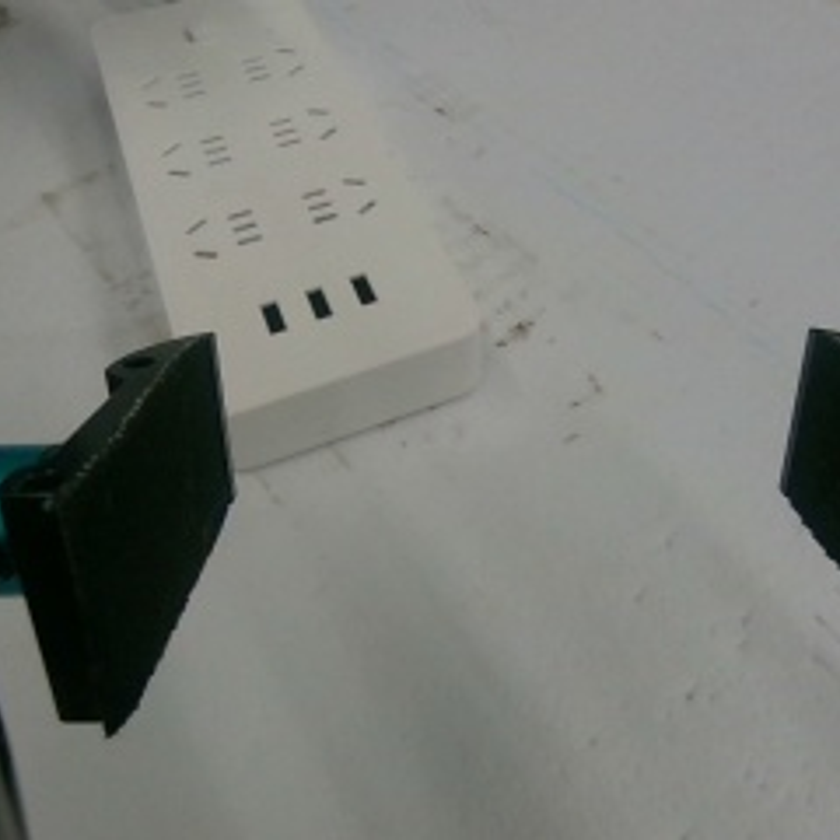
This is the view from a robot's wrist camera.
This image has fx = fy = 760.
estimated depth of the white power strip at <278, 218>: 0.247 metres
